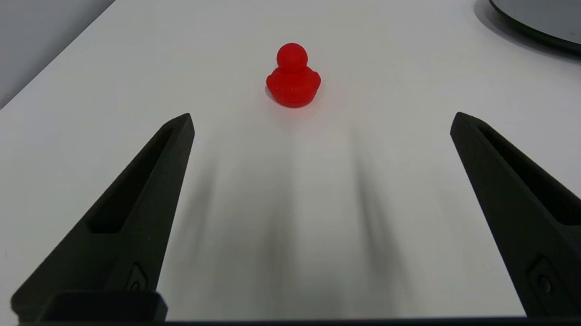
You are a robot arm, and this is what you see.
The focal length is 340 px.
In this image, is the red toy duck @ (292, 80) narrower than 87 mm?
Yes
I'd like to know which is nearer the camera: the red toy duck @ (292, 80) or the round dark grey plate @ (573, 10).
red toy duck
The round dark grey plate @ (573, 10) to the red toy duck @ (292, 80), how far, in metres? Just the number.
0.39
